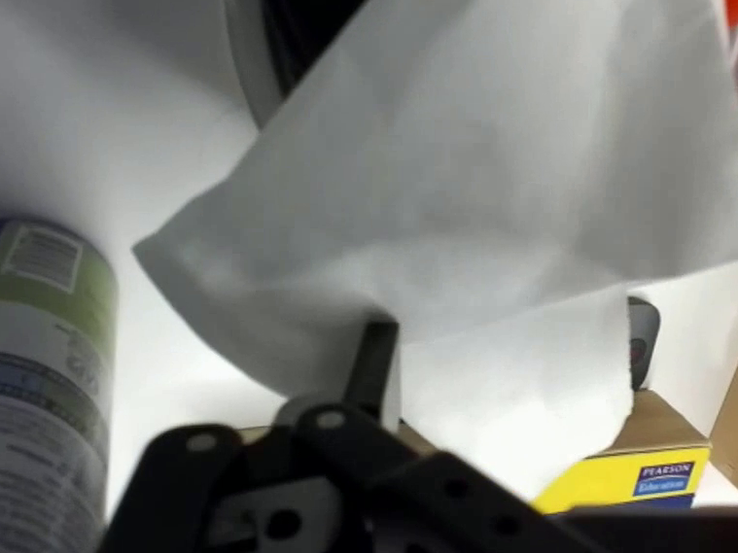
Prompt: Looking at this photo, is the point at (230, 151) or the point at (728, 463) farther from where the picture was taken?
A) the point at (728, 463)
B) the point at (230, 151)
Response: A

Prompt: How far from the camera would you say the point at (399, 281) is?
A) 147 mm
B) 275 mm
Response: A

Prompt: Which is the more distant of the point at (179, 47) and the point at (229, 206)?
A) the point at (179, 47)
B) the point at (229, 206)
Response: A

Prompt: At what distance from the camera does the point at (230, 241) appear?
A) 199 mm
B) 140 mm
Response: B

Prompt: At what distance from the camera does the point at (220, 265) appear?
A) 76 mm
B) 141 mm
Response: B

